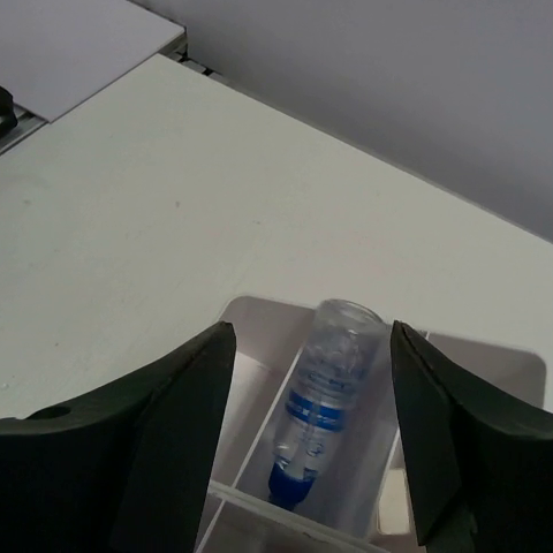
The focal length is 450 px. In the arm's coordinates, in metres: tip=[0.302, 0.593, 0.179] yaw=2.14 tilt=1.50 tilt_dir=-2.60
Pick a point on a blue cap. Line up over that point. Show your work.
Blue cap: pixel (288, 490)
Going straight down, the gripper lands at: (278, 404)
Error right in the image ≈ 0.012 m
Error up in the image ≈ -0.029 m
Image right, in the arm's axes = (cos(yaw), sin(yaw)) = (cos(2.14), sin(2.14)) = (-0.539, 0.842)
Image up, in the arm's axes = (-sin(yaw), cos(yaw)) = (-0.842, -0.539)
Move = error right · image right + error up · image up = 0.012 · (-0.539, 0.842) + (-0.029) · (-0.842, -0.539) = (0.018, 0.026) m
Goal = tip + move = (0.302, 0.593) + (0.018, 0.026) = (0.320, 0.619) m
Length of the move = √(0.018² + 0.026²) = 0.032 m
Lined up before the move (within 0.02 m)? 0.032 ≥ 0.02, so no
